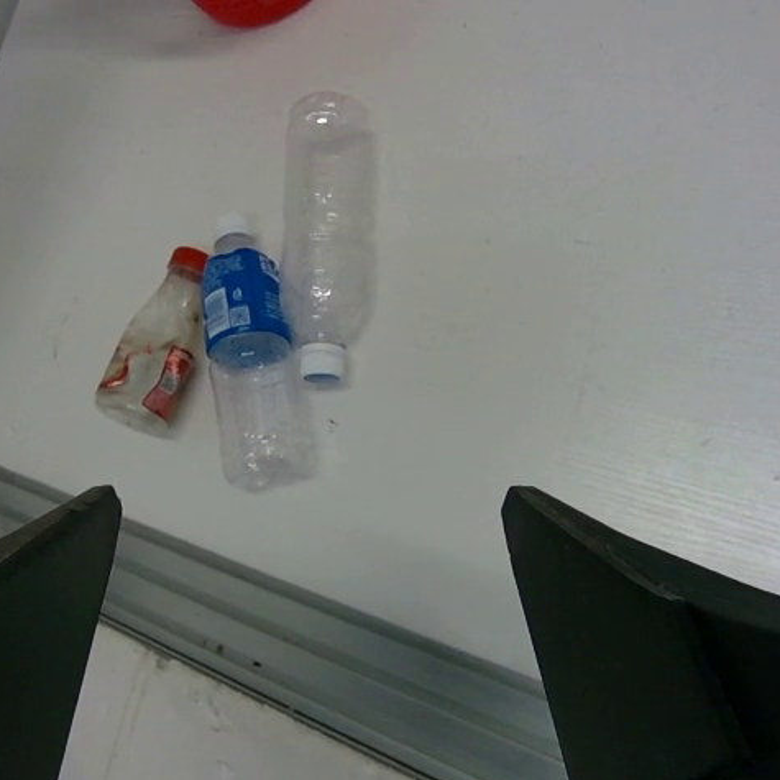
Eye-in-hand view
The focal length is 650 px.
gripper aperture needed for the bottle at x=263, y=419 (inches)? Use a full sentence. Edge to edge, the bottle at x=263, y=419 spans 2.3 inches.
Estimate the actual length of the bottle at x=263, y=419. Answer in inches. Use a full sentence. The longest side of the bottle at x=263, y=419 is approximately 8.2 inches.
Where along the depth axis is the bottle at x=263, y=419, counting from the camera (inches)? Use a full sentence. The estimated depth of the bottle at x=263, y=419 from the camera is 19.2 inches.
